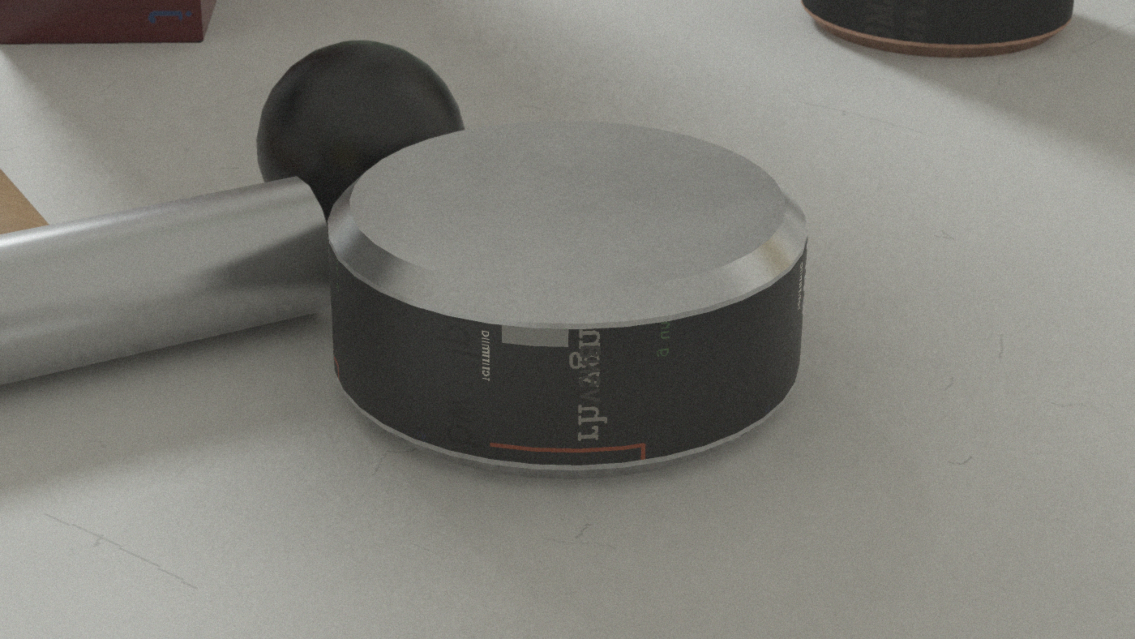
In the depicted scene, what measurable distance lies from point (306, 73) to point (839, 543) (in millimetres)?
151

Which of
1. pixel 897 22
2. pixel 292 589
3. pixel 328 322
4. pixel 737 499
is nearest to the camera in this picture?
pixel 292 589

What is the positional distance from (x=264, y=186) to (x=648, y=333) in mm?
96

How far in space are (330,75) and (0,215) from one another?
70 mm

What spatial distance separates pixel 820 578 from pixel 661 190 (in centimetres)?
8.3

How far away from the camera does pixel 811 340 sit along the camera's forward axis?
0.395 m

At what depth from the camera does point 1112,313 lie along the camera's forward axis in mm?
407

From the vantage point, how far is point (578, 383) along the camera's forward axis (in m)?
0.335

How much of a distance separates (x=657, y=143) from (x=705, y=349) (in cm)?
6.4

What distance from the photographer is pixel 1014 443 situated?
360 mm

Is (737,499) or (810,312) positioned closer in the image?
(737,499)

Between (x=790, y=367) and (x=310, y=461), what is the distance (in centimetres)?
8.5

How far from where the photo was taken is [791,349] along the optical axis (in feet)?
1.189

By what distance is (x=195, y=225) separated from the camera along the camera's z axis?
0.380 metres

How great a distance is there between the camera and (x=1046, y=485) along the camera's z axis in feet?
1.140

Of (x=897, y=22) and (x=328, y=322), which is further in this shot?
(x=897, y=22)

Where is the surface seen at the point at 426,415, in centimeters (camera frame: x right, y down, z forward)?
(-2.4, 1.6, 34.6)

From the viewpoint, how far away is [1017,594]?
318 millimetres

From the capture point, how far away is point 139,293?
1.223ft

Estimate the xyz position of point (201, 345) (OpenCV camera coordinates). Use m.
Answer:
(-0.069, 0.005, 0.391)

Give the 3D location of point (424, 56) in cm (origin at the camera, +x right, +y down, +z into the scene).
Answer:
(-3.7, -6.9, 54.3)

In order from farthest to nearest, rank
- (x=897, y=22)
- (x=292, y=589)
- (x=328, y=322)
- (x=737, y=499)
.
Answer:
(x=897, y=22) > (x=328, y=322) > (x=737, y=499) > (x=292, y=589)
